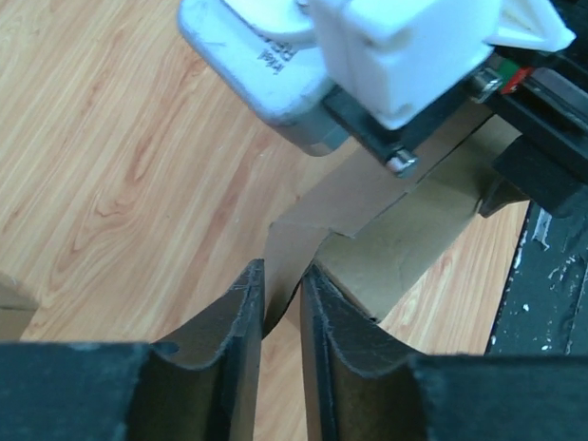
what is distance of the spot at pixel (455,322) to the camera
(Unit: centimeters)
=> 37.0
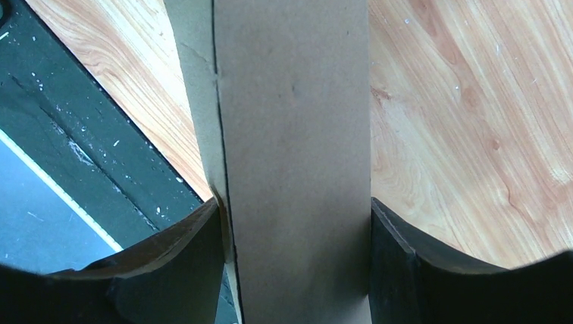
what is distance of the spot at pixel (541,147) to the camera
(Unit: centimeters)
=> 27.5
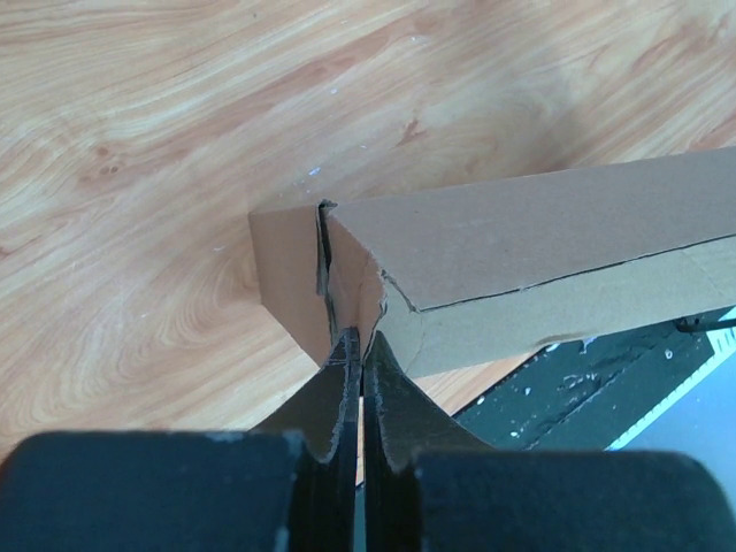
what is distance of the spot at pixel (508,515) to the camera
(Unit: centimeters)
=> 3.0
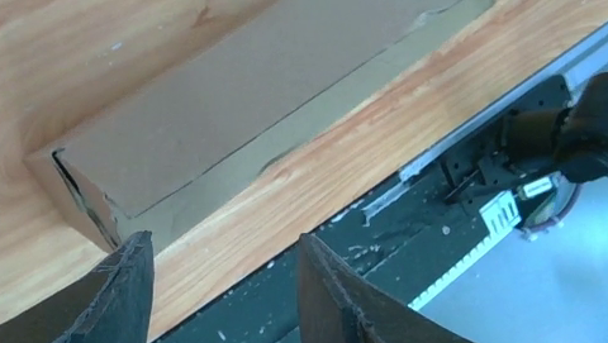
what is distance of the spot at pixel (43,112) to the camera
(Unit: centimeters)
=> 36.8
